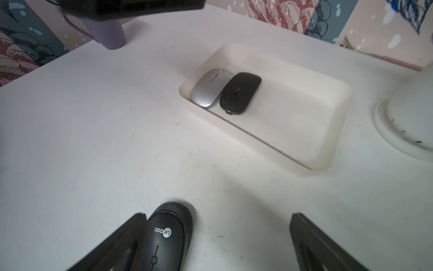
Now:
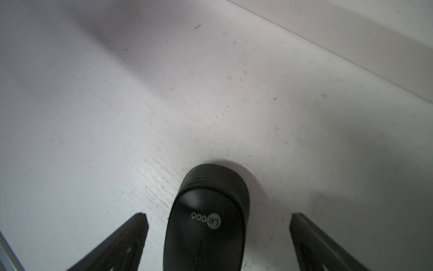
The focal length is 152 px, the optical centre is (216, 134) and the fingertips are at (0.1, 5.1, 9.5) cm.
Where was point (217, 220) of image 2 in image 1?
[169, 232]
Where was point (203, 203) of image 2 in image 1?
[162, 222]
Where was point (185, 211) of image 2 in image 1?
[152, 227]
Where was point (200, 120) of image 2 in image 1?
[170, 176]
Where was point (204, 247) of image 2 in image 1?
[159, 249]
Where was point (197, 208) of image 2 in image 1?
[159, 225]
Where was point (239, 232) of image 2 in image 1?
[180, 240]
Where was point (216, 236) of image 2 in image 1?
[167, 242]
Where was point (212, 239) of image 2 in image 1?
[164, 244]
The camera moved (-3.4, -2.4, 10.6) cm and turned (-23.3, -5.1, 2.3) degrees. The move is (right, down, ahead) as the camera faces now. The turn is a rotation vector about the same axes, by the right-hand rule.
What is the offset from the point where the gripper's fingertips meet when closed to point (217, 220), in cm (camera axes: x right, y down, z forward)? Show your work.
In image 1: (169, 232)
Lens distortion: small
With the camera's turn undone = (169, 232) rotated by (23.3, 5.1, -2.3) degrees = (192, 160)
Shift in y = 160 − 220 = -60 px
Pixels from centre = 160 − 134 = 26 px
Depth = (focal length × move down − pixels from centre × move ahead) / shift = (152 × (-2.4) − 26 × 10.6) / (-60) = (-364.8 − 275.6) / (-60) = -640.4 / (-60) = 10.7 cm
Right of the camera ≈ 0.1 cm
Down from the camera ≈ 5.7 cm
Offset = (right, down, depth) − fingertips = (0.1, 5.7, 10.7) − (0.1, 5.1, 9.5) = (0.0, 0.6, 1.2) cm
Is that point where the fingertips would close? maybe
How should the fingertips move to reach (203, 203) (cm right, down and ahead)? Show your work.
In image 1: (162, 222)
Lens distortion: small
With the camera's turn undone = (162, 222) rotated by (23.3, 5.1, -2.3) degrees = (185, 152)
Shift in y = 152 − 203 = -51 px
Pixels from centre = 152 − 134 = 18 px
Depth = (focal length × move down − pixels from centre × move ahead) / shift = (152 × (-2.4) − 18 × 10.6) / (-51) = (-364.8 − 190.8) / (-51) = -555.6 / (-51) = 10.9 cm
Right of the camera ≈ -0.9 cm
Down from the camera ≈ 4.6 cm
Offset = (right, down, depth) − fingertips = (-0.9, 4.6, 10.9) − (0.1, 5.1, 9.5) = (-1.0, -0.5, 1.4) cm
Is that point where the fingertips would close? maybe
